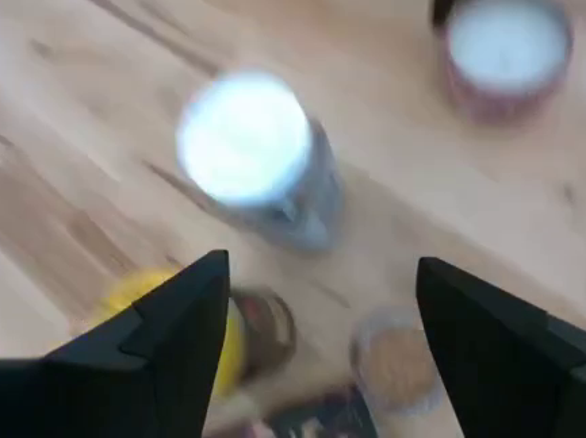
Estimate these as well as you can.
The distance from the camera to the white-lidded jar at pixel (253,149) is 5.7 inches.
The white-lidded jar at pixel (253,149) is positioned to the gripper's left.
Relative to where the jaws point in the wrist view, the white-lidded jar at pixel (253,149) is 0.8 inches up.
